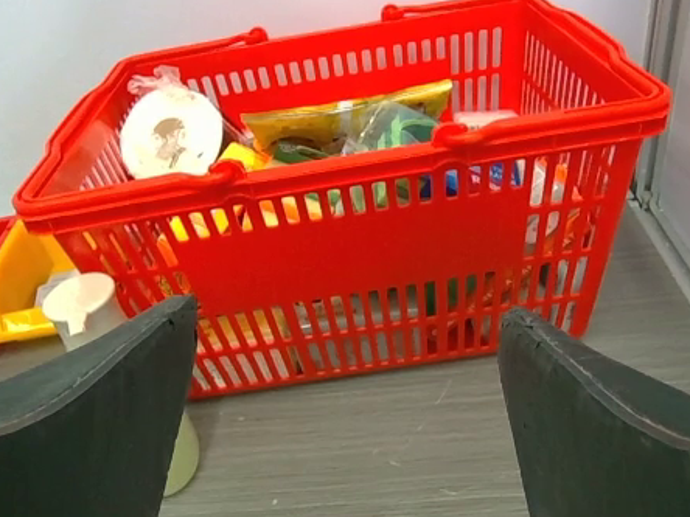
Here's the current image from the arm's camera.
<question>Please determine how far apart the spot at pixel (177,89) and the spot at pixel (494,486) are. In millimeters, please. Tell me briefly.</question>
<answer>Looks like 428 mm.</answer>
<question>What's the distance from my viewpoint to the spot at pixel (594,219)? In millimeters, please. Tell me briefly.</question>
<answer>Depth: 440 mm.</answer>
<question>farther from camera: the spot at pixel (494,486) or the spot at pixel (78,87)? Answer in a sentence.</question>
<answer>The spot at pixel (78,87) is deeper.</answer>
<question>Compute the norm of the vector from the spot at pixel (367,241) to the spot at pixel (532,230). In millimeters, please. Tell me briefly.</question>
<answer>125 mm or so.</answer>
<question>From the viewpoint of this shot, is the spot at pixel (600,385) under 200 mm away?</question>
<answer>Yes</answer>
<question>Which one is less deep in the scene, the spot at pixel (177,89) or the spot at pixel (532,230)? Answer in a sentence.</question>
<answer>It looks like the spot at pixel (532,230) is nearer.</answer>
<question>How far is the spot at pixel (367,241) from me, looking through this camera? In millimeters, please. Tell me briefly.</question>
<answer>About 433 mm.</answer>
